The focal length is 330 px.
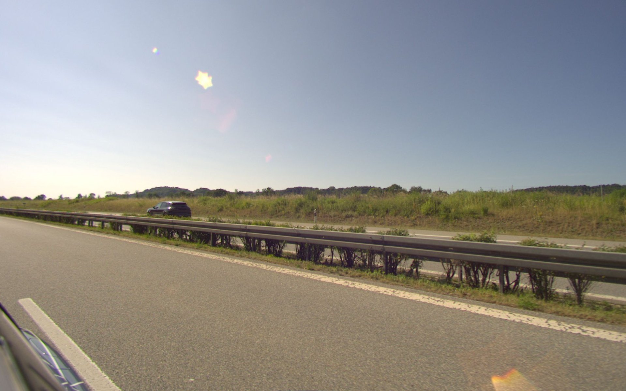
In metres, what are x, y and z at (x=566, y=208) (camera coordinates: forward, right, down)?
(19.35, 15.38, 0.79)

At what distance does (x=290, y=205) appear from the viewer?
3126cm

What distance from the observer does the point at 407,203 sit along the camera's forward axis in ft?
83.8

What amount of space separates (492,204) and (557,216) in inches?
168

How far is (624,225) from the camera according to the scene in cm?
1651

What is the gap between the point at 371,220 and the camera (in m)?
25.1

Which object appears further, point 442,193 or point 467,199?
point 442,193

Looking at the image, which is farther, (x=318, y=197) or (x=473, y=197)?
(x=318, y=197)

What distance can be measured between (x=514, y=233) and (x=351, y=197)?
1583 cm

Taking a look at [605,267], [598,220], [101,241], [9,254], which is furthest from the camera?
[598,220]

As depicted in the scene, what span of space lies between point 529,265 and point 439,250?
1.25 metres

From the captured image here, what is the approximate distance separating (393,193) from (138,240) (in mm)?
22620

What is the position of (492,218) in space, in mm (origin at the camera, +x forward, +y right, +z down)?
(20776, 11758, 1477)

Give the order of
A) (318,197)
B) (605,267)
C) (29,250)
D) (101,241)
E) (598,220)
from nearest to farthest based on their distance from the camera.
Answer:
(605,267), (29,250), (101,241), (598,220), (318,197)

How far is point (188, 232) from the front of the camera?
1090cm

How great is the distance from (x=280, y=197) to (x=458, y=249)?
32187 millimetres

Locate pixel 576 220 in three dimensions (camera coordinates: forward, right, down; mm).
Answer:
(18027, 14873, 1400)

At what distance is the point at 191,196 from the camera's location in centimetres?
5048

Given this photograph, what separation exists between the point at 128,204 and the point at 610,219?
2533 inches

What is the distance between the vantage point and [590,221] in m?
17.6

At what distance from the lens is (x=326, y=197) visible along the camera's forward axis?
32.9 m

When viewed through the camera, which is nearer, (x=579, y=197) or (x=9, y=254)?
(x=9, y=254)

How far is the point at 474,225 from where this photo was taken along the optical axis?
67.9 feet
